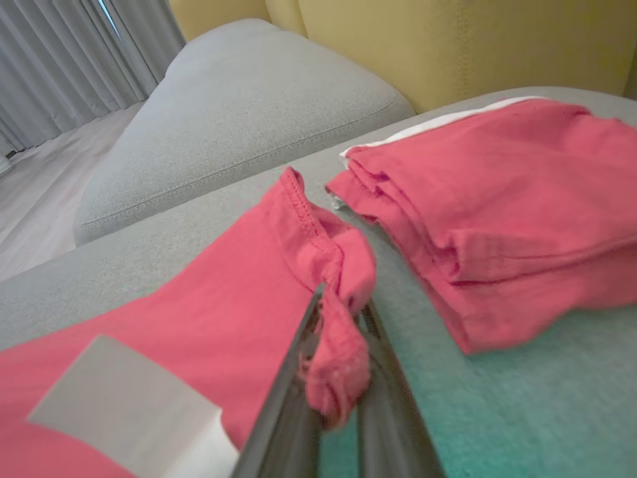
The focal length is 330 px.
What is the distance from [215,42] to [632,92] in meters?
1.51

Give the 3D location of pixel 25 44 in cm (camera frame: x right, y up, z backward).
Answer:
(-241.1, 160.5, -280.9)

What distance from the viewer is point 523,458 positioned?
9.2 centimetres

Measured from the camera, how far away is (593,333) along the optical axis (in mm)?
113

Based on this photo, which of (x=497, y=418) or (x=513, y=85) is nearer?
(x=497, y=418)

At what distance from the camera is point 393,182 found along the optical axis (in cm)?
15.5

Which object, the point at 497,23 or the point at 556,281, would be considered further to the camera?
the point at 497,23

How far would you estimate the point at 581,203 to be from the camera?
0.392 feet

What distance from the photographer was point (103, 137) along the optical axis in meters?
2.51

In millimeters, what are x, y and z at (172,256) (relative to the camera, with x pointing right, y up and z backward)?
(-103, -13, -236)

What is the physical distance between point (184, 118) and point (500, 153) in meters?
0.56

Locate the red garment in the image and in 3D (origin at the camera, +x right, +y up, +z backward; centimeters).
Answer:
(210,299), at (-5.4, -3.1, -16.5)

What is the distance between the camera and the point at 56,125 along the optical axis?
316.0cm

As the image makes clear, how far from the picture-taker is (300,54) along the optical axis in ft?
2.54

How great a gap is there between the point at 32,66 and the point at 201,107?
341.2 cm

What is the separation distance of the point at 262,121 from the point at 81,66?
341.1 centimetres

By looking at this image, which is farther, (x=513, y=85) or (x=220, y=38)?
(x=220, y=38)

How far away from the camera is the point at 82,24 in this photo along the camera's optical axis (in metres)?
2.82
